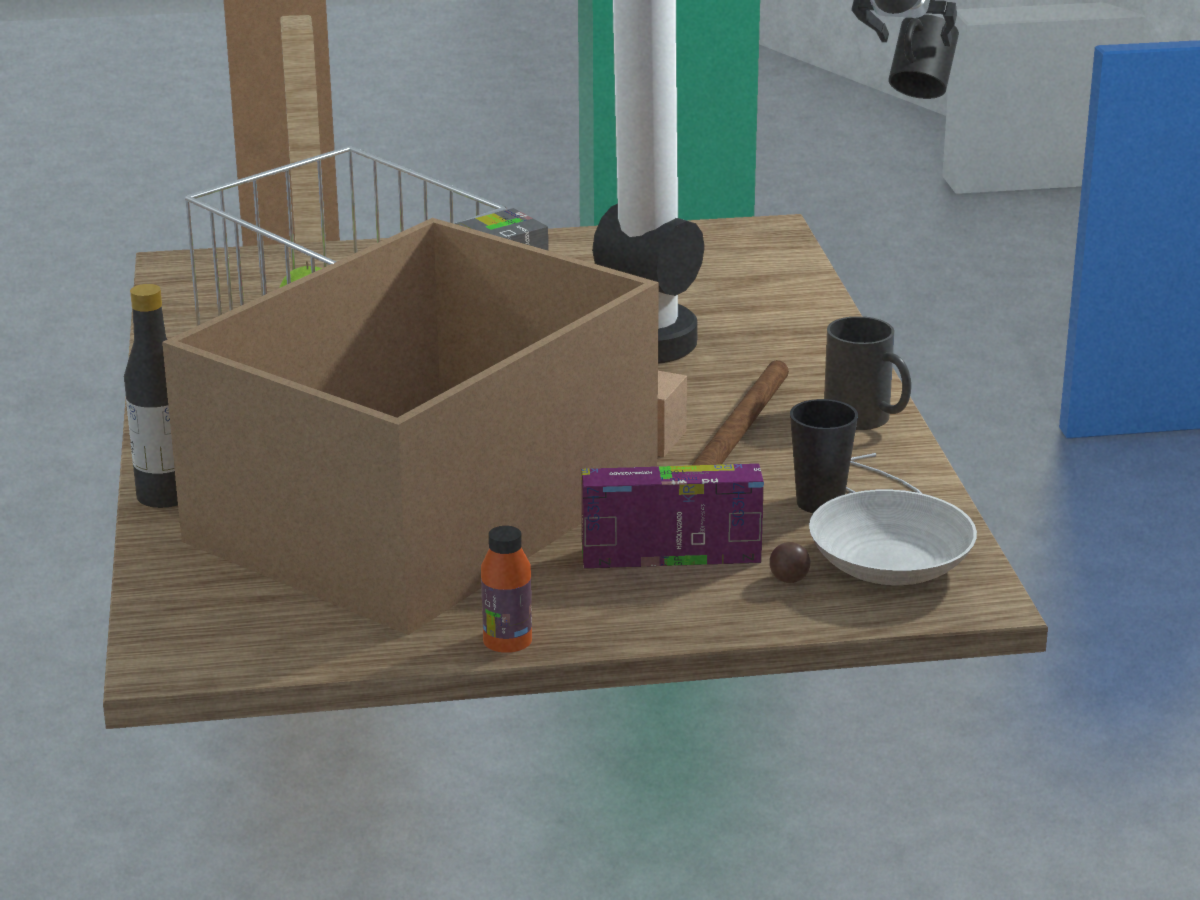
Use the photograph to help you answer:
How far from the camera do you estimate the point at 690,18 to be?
4.172 meters

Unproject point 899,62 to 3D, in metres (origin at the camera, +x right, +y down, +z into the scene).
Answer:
(0.387, -0.501, 3.083)

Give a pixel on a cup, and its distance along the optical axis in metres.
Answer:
(821, 450), 2.396 metres

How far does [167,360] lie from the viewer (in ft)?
7.540

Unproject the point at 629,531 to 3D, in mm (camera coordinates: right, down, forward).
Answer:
(29, 79, 2325)

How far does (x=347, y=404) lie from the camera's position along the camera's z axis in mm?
2169

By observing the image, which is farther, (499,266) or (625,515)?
(499,266)

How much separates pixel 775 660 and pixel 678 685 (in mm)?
1448

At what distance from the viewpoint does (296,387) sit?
220.2cm

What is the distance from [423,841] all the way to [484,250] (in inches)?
42.72

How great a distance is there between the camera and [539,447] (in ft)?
7.625

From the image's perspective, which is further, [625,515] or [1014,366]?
[1014,366]

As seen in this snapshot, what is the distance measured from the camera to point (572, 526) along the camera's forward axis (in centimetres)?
241.1

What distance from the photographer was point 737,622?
2250 mm

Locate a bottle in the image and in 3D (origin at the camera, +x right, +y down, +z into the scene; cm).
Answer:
[149,402], at (-45.3, -4.8, 240.1)

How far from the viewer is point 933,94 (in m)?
3.124

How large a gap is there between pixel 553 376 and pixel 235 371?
30.5 centimetres

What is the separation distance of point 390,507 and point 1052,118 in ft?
11.723
